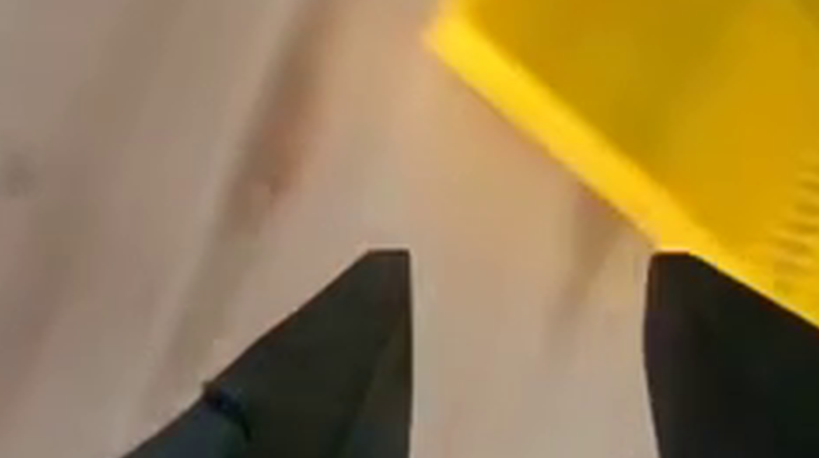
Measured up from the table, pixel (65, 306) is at 0.0 centimetres.
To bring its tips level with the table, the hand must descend 20.8 centimetres.
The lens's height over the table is 30.6 centimetres.
